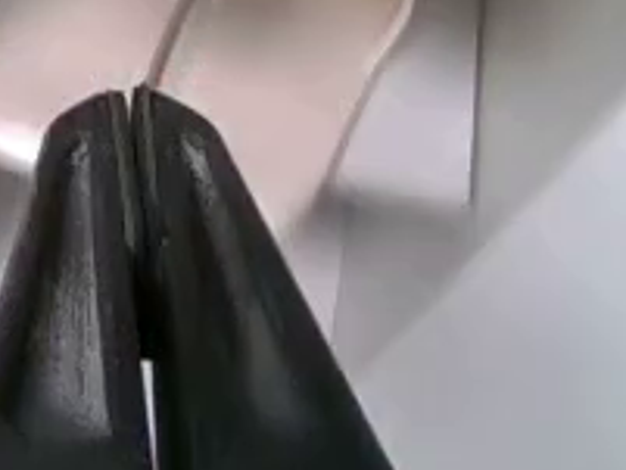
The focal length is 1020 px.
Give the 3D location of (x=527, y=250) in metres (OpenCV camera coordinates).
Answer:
(0.067, 0.004, 0.361)

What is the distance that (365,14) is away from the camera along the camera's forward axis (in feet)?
1.62

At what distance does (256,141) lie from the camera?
0.45m

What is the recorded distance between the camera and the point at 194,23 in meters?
0.47

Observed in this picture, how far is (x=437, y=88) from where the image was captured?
505 mm

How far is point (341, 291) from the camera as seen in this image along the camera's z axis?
67.2 cm

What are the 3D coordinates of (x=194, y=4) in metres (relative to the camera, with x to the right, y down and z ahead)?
(-0.055, -0.108, 0.478)

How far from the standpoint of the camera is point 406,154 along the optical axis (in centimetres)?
48.5

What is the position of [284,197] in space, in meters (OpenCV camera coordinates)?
(-0.013, -0.016, 0.443)

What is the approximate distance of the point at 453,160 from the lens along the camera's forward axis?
0.49 meters

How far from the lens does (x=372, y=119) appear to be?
1.600ft

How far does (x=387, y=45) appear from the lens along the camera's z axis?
19.24 inches
